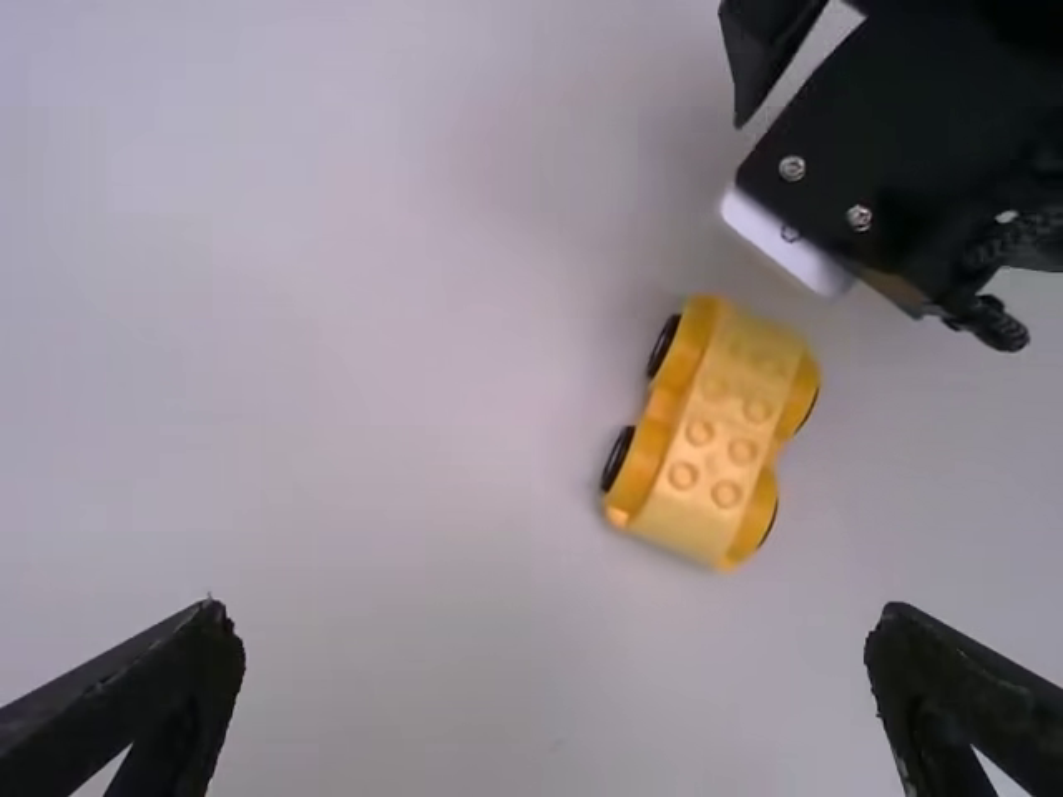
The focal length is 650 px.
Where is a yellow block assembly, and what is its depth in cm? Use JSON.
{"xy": [688, 480], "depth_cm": 22.1}
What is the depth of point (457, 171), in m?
0.277
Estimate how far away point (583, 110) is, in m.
0.285
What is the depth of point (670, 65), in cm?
29.1
